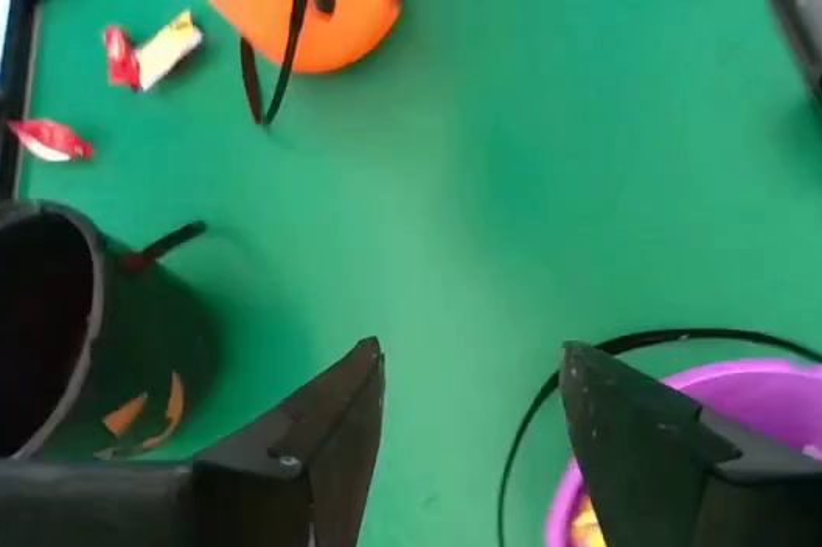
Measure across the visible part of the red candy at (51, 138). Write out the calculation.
True size ~ 4.0 cm
Edge pixels: (51, 121), (51, 160)
Apparent size = 160 - 121 = 39 px
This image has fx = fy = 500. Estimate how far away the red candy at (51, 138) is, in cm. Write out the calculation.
Depth = focal length * true size / apparent size = 500 * 4.0 / 39 = 51.3 cm
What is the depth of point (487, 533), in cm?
31.7
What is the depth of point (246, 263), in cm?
42.3
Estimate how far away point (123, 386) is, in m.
0.29
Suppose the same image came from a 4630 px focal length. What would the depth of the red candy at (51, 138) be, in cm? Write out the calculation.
Depth = focal length * true size / apparent size = 4630 * 4.0 / 39 = 474.9 cm
